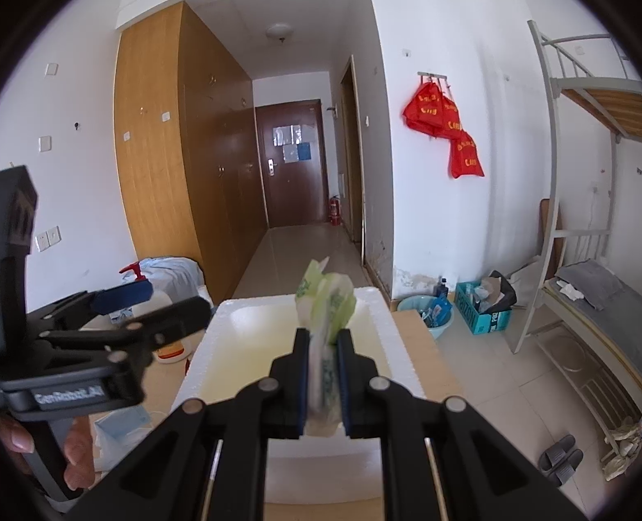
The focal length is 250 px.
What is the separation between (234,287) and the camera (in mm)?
2188

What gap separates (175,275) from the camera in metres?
1.340

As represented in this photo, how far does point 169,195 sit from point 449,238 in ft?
6.105

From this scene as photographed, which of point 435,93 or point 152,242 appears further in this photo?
point 152,242

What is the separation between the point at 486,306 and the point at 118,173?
2683 millimetres

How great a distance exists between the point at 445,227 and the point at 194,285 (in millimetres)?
1658

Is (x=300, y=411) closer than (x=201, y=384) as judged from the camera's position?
Yes

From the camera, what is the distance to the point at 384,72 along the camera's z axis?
1.096m

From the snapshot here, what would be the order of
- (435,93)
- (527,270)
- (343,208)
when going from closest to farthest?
1. (435,93)
2. (527,270)
3. (343,208)

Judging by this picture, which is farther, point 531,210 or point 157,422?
point 531,210

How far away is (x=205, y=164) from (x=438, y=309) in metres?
1.920

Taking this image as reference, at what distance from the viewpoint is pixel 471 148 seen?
1183mm

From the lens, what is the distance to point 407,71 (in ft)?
3.549

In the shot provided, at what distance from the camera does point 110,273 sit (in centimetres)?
121.5

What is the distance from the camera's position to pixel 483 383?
38.57 inches

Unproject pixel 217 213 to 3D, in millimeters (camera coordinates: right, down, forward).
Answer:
(-852, -398, 1931)

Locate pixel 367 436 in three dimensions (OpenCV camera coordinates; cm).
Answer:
(1.5, 5.5, 6.4)

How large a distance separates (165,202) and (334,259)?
176.4 cm

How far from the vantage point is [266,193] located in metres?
3.838

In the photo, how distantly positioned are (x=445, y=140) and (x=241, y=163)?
87.04 inches

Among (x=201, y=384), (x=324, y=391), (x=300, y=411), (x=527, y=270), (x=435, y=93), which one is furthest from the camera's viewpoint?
(x=527, y=270)

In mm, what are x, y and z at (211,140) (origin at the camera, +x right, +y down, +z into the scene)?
(-905, -1008, 1773)

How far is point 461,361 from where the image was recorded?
3.791ft
